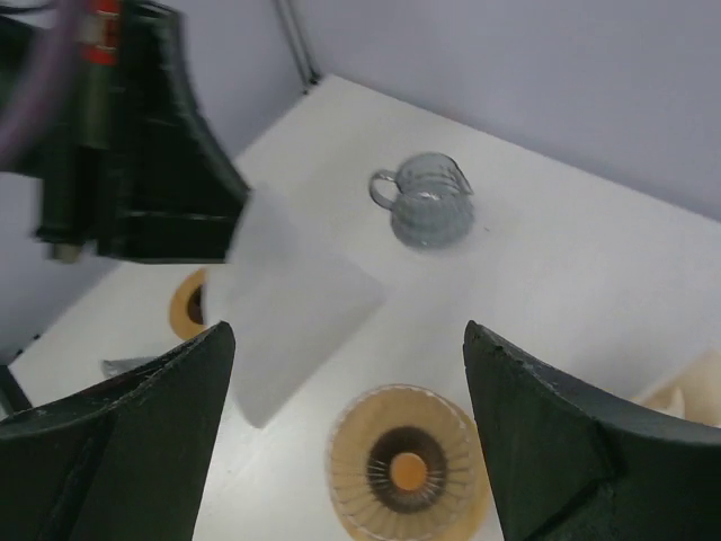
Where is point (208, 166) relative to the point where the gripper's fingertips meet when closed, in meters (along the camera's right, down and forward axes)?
(-0.063, -0.067, 0.043)

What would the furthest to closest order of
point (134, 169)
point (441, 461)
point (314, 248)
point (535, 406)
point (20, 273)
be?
point (20, 273) > point (441, 461) > point (314, 248) > point (134, 169) > point (535, 406)

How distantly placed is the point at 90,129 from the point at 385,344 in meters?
0.414

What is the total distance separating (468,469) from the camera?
31.2cm

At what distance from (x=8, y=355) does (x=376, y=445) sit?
2.164 feet

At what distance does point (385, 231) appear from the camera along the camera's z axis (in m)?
0.610

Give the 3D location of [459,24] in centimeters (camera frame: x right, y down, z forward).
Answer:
(12.7, -32.1, 56.2)

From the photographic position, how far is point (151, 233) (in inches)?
7.59

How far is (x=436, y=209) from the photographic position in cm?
52.0

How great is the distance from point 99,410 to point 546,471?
8.4 centimetres

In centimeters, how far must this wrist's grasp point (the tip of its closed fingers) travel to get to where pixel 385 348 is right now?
38.1

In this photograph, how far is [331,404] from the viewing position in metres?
0.502

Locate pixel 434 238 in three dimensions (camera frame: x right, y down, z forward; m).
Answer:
(0.092, -0.045, 0.551)

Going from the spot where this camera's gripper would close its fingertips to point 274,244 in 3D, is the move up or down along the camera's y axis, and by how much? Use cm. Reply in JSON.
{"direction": "up", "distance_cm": 3.5}

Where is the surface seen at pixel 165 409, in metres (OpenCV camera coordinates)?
(-0.041, 0.028, 0.092)

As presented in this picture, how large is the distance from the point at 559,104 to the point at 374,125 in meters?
0.288

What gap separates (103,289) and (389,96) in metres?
0.557

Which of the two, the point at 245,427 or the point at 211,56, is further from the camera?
the point at 211,56

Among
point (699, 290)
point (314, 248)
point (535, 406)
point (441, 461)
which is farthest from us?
point (699, 290)

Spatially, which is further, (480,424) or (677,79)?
(677,79)

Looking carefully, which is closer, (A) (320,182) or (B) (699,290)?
(B) (699,290)

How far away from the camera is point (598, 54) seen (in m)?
0.475

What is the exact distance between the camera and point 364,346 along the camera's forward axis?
0.530 meters

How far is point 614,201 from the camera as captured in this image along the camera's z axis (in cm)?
56.1

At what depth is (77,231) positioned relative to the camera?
17.0 cm

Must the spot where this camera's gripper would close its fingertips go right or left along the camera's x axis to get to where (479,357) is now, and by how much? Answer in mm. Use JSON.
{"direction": "right", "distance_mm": 39}

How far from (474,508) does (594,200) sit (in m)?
0.435
